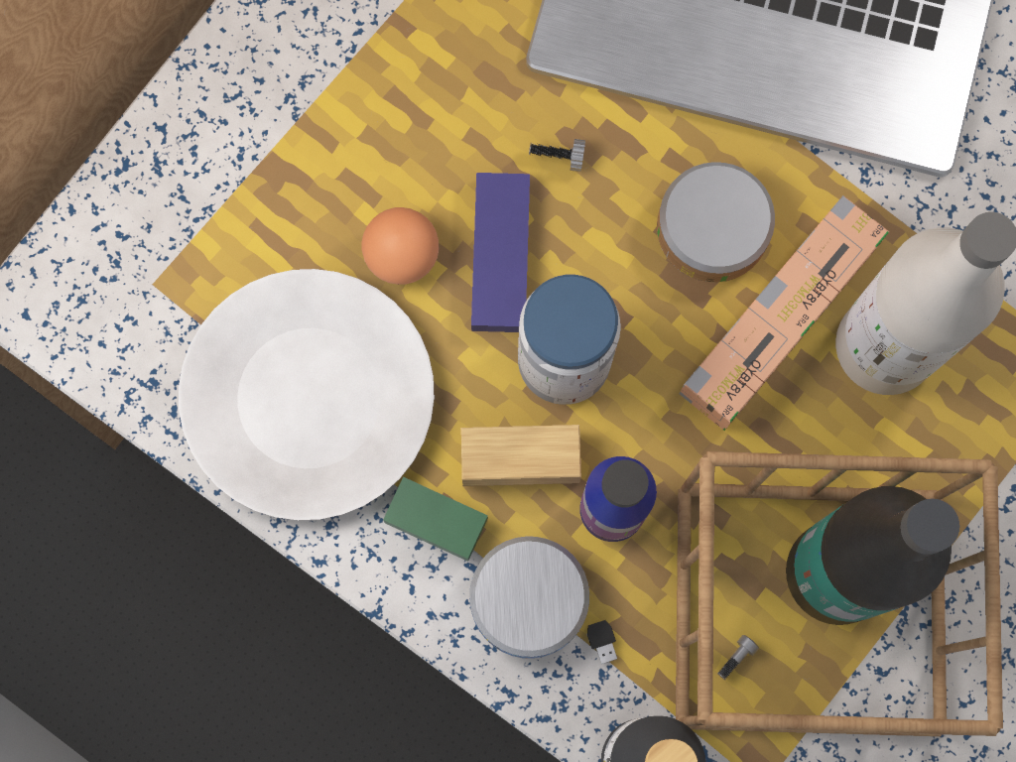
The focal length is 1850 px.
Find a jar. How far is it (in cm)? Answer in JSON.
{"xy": [568, 338], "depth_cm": 123.7}
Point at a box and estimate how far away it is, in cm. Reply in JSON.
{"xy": [783, 313], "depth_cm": 134.0}
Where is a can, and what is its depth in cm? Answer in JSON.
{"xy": [715, 221], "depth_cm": 135.6}
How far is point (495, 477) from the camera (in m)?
1.320
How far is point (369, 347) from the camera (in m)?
1.367
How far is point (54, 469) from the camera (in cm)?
208.0
